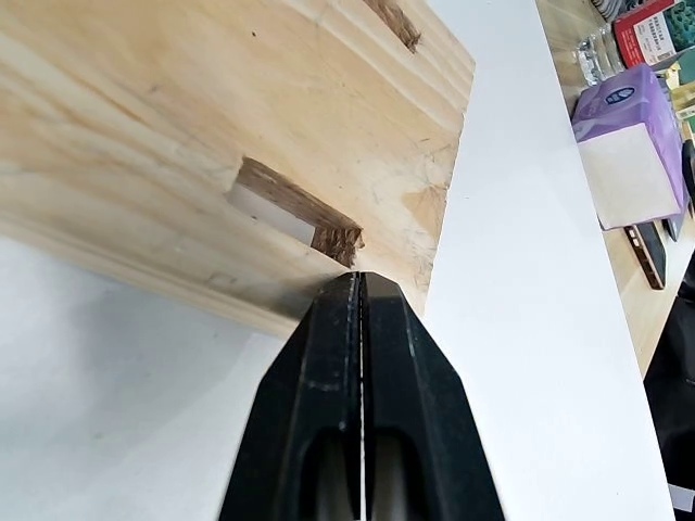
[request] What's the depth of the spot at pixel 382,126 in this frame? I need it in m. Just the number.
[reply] 0.121
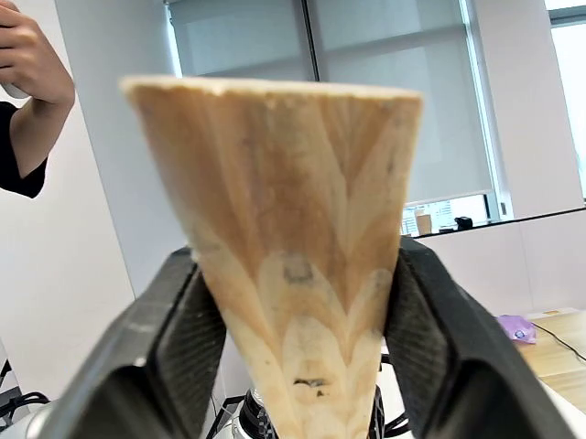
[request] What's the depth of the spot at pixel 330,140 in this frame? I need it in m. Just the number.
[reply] 0.053
